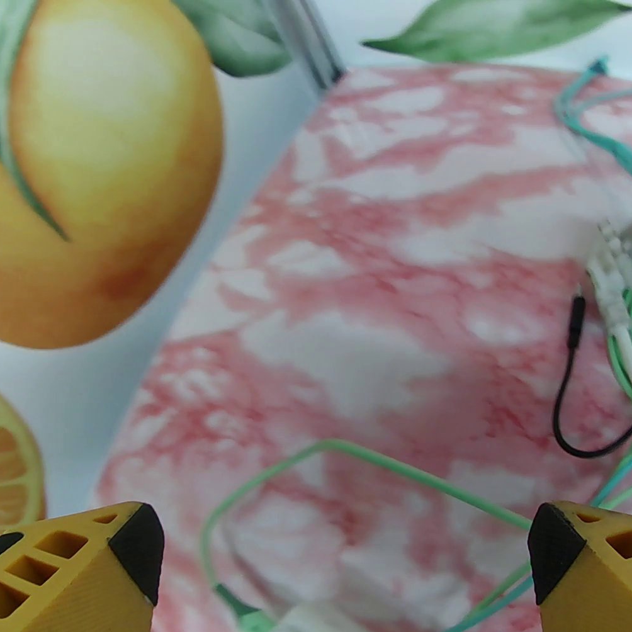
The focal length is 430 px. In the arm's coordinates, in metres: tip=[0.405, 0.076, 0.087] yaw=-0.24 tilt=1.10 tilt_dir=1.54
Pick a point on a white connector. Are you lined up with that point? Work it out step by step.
White connector: pixel (611, 288)
Where the gripper would land if it went straight down: (395, 538)
Gap right in the picture: about 0.110 m
Gap up in the picture: about 0.082 m
Picture right, in the arm's axes = (cos(yaw), sin(yaw)) = (cos(-0.24), sin(-0.24)) = (0.971, -0.238)
Picture up, in the arm's axes = (-sin(yaw), cos(yaw)) = (0.238, 0.971)
Move = gap right * picture right + gap up * picture up = 0.110 * (0.971, -0.238) + 0.082 * (0.238, 0.971) = (0.126, 0.053) m
New position = tip + move = (0.405, 0.076) + (0.126, 0.053) = (0.531, 0.129) m
Length of the move = sqrt(0.126^2 + 0.053^2) = 0.137 m
Lined up (within 0.02 m)? 0.137 >= 0.02, so no
